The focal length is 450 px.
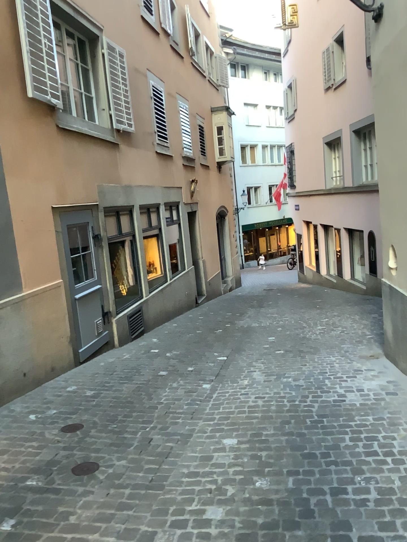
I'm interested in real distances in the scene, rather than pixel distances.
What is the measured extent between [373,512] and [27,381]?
355 cm

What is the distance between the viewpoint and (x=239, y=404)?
396 cm

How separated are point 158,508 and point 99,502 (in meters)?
0.37

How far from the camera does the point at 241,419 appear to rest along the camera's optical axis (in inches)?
142

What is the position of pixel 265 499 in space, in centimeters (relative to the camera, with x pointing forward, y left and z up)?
(242, -34, -126)

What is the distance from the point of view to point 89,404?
418 centimetres

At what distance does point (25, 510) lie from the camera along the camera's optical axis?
98.9 inches

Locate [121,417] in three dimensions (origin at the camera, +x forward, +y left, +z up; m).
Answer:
(3.85, 0.70, -1.30)

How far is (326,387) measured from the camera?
4137 mm

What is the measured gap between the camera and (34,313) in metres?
4.75

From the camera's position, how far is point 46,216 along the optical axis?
493 centimetres

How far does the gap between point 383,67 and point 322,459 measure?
3422 millimetres

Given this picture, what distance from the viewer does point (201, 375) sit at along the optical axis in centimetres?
497

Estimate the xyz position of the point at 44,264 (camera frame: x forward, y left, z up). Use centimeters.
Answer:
(492, 173, 0)

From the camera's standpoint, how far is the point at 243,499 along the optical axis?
2.44 m

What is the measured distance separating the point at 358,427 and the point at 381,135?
281 centimetres

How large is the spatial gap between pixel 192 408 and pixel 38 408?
143cm
